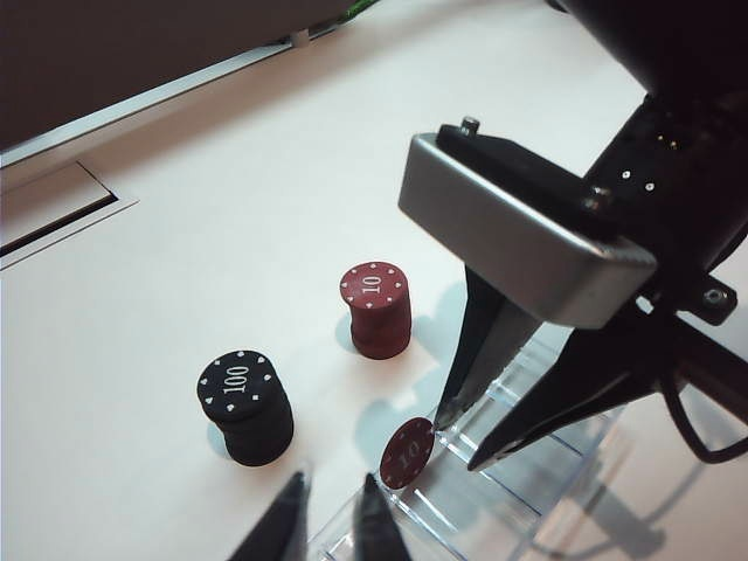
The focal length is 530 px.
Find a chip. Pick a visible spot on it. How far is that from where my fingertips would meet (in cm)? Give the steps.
Where the fingertips would meet: at (332, 494), depth ≈ 9.5 cm
Chip: at (409, 450), depth ≈ 26.8 cm
Forward = object depth - fingertip depth = 26.8 - 9.5 = 17.3 cm
Right of the fingertips ≈ 2.2 cm
Down from the fingertips ≈ 4.7 cm
Total distance = √(forward² + right² + down²) = √(17.3² + 2.2² + 4.7²) = 18.1 cm
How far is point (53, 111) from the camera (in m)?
0.514
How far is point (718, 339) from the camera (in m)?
0.335
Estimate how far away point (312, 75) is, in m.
0.629
